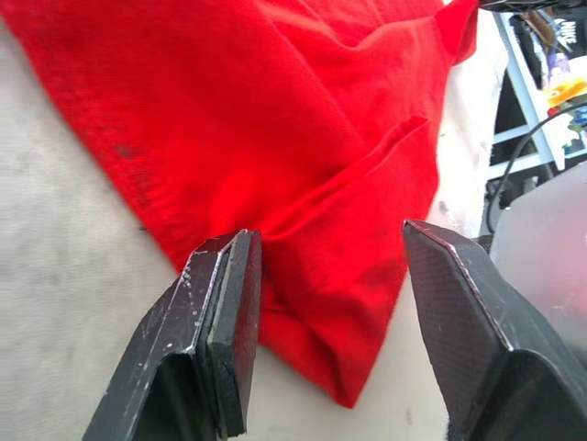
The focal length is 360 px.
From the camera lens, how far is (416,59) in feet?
0.694

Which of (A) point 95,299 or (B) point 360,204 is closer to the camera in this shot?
(A) point 95,299

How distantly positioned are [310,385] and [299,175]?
6.8 cm

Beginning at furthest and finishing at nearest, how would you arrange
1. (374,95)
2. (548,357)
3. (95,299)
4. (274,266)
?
(374,95) > (274,266) > (95,299) > (548,357)

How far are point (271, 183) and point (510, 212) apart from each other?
0.218 m

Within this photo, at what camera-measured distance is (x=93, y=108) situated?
7.7 centimetres

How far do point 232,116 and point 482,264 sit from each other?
0.223 ft

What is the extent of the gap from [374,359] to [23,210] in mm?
106

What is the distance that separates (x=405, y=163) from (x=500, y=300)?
0.091m

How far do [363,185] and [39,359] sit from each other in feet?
0.302

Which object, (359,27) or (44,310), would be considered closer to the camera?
(44,310)

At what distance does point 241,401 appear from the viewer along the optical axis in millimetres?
63

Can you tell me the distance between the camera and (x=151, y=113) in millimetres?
80

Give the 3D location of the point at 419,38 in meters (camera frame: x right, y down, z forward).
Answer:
(0.081, -0.117, 0.231)

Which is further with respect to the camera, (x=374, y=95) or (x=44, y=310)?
(x=374, y=95)

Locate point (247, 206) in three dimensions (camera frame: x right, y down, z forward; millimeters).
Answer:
(-13, -3, 98)

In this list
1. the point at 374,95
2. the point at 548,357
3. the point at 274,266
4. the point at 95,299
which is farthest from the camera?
the point at 374,95

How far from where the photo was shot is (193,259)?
0.068 meters

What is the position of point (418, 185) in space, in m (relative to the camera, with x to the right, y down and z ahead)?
(0.054, -0.015, 0.156)

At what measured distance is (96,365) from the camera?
71 mm

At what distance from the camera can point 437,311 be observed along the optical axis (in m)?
0.074

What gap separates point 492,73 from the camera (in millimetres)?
434

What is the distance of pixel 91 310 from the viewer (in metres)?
0.073
